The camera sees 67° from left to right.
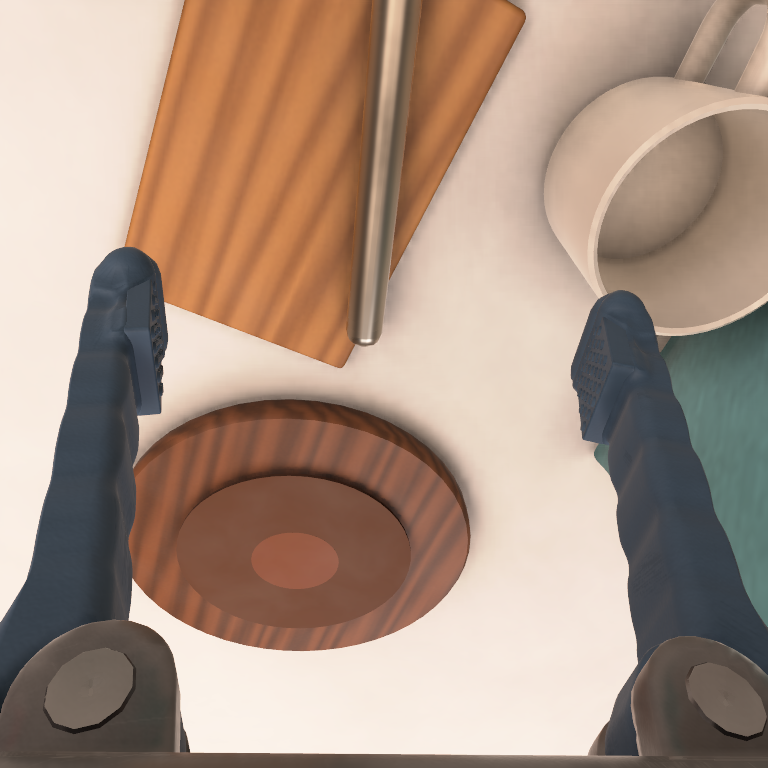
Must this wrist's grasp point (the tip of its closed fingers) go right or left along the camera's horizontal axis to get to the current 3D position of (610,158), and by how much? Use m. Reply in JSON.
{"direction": "right", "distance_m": 0.080}

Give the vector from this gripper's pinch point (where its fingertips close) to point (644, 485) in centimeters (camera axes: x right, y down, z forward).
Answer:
(5.3, 4.1, -6.1)

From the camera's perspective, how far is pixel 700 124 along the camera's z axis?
0.810ft

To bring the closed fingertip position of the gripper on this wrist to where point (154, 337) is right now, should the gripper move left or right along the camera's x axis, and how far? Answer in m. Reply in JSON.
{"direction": "left", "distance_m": 0.053}

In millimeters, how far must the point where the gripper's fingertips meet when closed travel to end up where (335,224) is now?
105

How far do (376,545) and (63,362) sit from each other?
8.29 inches

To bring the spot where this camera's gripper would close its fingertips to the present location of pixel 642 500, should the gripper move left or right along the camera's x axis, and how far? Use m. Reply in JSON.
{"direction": "right", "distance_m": 0.053}

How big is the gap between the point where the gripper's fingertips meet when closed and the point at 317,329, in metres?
0.124

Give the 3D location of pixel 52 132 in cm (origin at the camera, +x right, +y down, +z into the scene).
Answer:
(-14.1, -10.7, 24.6)

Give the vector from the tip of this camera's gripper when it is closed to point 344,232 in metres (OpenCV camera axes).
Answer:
(-0.017, -0.049, 0.091)

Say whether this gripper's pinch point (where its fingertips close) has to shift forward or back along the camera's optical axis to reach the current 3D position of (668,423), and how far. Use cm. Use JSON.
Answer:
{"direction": "back", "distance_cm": 5.0}

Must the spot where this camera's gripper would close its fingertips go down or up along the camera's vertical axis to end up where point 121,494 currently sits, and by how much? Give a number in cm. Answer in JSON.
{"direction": "down", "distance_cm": 4.0}

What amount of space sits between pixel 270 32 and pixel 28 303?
0.587 ft

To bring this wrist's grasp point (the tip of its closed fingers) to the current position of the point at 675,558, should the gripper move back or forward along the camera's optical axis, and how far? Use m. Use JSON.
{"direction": "back", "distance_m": 0.080}

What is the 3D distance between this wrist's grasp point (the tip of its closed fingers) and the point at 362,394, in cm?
15.6

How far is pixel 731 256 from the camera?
243 millimetres

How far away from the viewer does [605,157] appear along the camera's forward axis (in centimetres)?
20.4

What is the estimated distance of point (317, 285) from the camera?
28.1 centimetres

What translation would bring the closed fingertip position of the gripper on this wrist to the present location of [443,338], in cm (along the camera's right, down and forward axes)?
(3.3, -0.4, 13.4)

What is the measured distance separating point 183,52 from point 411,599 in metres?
0.351
